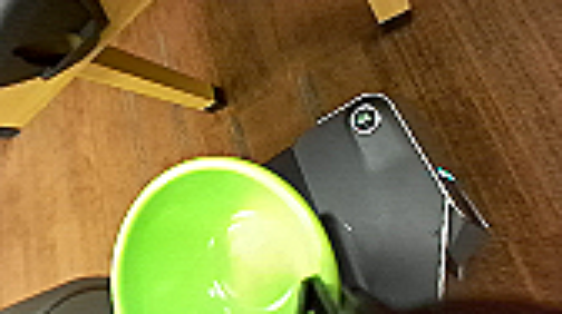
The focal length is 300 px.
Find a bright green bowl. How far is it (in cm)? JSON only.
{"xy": [222, 245], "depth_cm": 18.1}
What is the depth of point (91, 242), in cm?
167.5
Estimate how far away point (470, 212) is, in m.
0.503
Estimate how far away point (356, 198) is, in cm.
56.2
